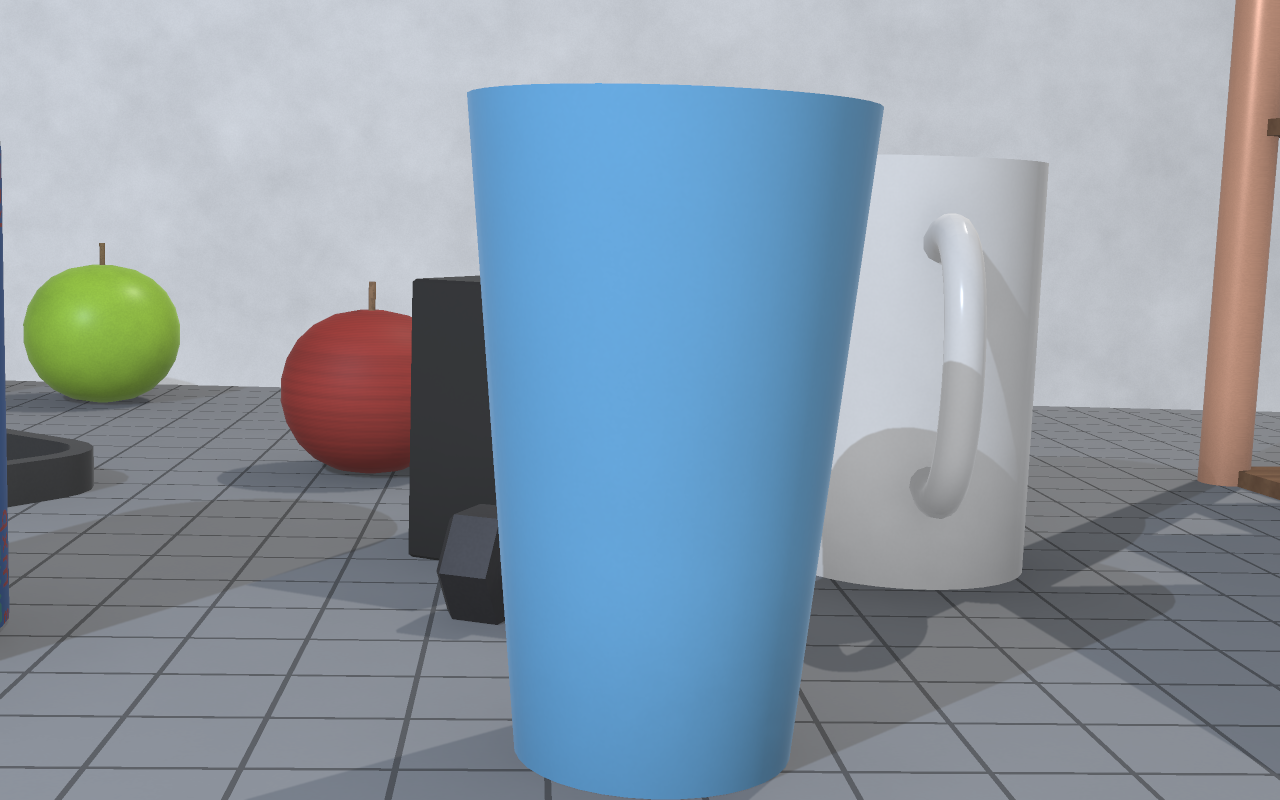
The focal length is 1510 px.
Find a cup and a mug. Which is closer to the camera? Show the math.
Cup: pixel (664, 412), depth ≈ 23.5 cm
Mug: pixel (903, 377), depth ≈ 39.1 cm
Comparison: 23.5 < 39.1
Closer: cup
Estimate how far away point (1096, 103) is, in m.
1.000
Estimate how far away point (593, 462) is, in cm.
23.9
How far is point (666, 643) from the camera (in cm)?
24.3
